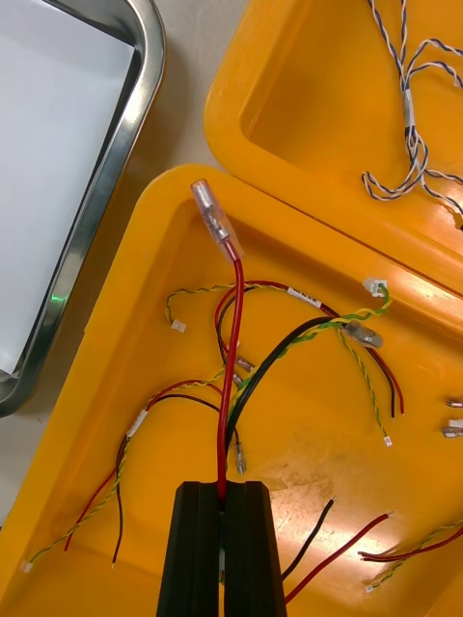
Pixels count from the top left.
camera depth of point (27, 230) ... 9.1 inches.
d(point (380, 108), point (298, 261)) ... 3.8 inches.
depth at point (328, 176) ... 8.8 inches.
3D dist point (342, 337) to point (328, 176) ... 4.0 inches.
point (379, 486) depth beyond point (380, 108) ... 2.4 inches.
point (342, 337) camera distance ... 9.7 inches.
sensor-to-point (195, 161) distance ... 8.9 inches.
